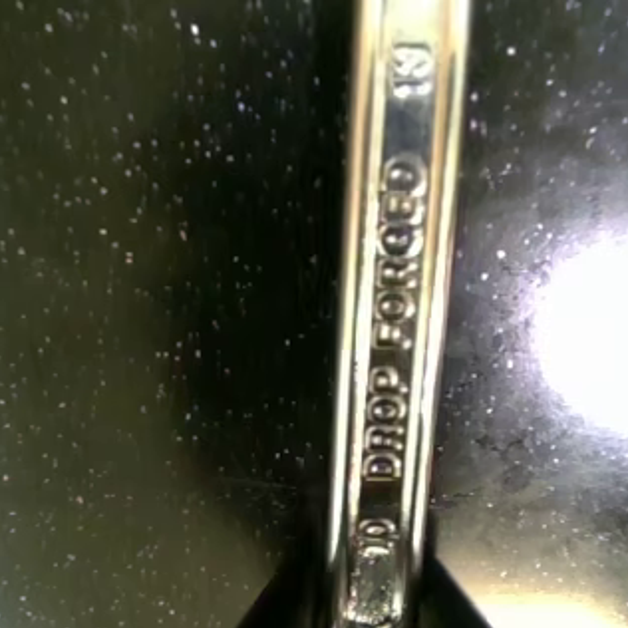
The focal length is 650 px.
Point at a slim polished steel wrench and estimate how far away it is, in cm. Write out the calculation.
Pixel: (414, 259)
Opposite edges: (340, 353), (439, 360)
Apparent span = √((439 - 340)² + (360 - 353)²) = 99 px
Physical span ≈ 1.1 cm
Distance = focal length · physical span / apparent span = 650 · 1.1 / 99 = 7.2 cm
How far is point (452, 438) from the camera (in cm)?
9.1
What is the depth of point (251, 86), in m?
0.07
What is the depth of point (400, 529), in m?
0.08
